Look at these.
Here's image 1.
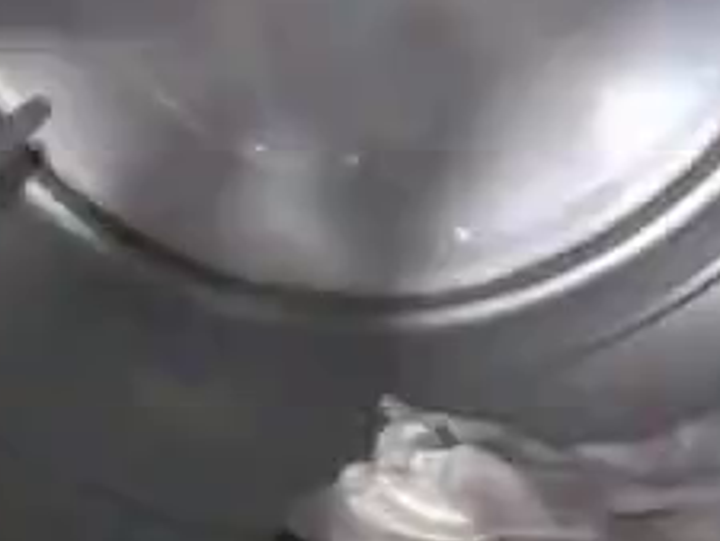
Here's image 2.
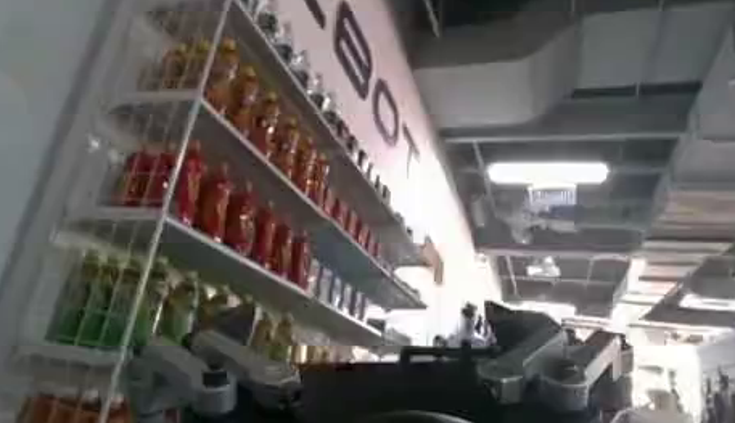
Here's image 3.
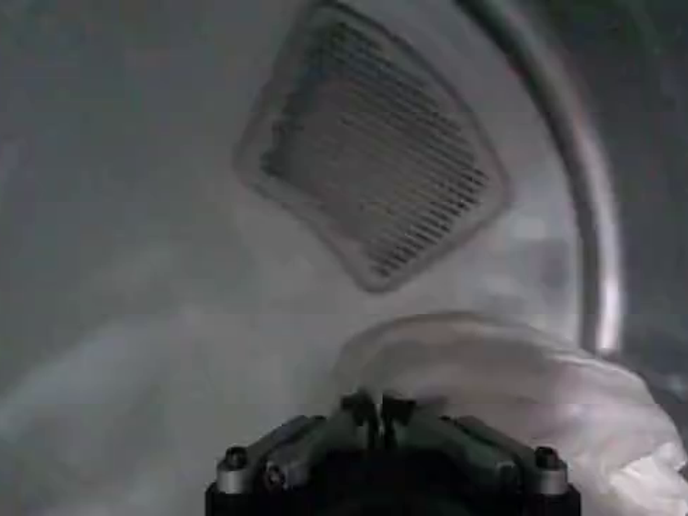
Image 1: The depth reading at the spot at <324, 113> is 28.3 inches.
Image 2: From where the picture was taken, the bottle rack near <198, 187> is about 49.2 inches away.
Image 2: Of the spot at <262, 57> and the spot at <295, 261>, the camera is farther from the spot at <295, 261>.
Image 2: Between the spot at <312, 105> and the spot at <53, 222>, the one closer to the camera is the spot at <53, 222>.
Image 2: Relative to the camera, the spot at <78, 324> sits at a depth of 43.3 inches.
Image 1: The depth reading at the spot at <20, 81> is 26.5 inches.
